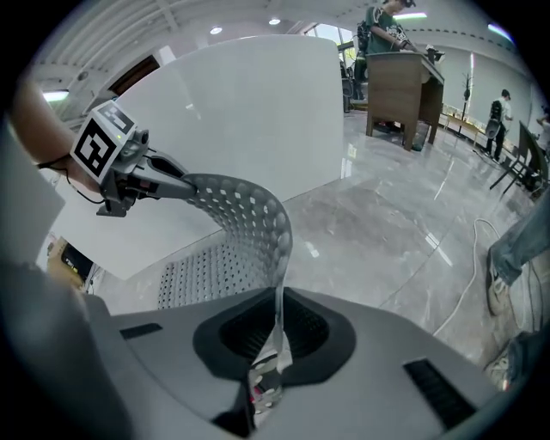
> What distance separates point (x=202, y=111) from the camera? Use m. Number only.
0.244
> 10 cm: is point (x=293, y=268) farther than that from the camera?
yes
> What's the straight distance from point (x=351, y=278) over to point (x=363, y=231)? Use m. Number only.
0.161
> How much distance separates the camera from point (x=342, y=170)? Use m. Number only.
0.618
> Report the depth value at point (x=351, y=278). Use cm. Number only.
29.7
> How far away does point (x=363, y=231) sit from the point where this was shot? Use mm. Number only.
373
